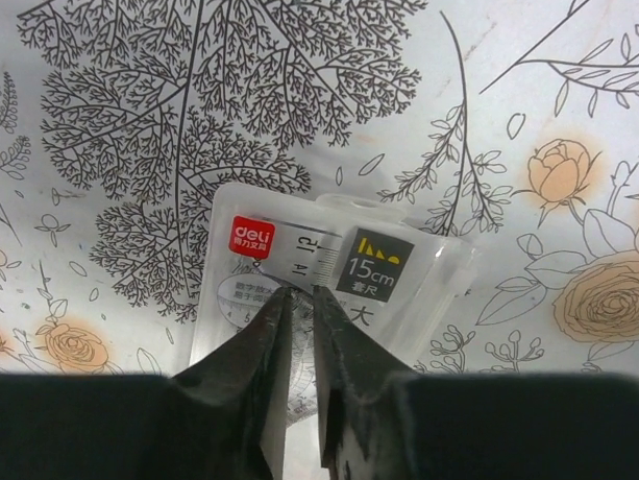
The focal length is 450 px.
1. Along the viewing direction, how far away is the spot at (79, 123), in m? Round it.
The camera is 0.13 m from the spot at (79, 123).
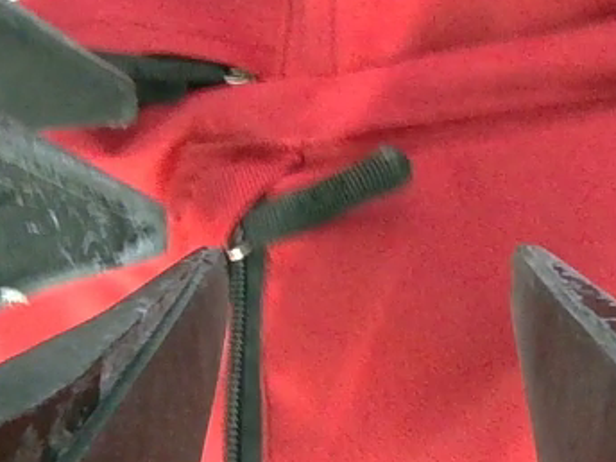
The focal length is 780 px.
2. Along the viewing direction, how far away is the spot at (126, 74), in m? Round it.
The camera is 0.24 m from the spot at (126, 74).
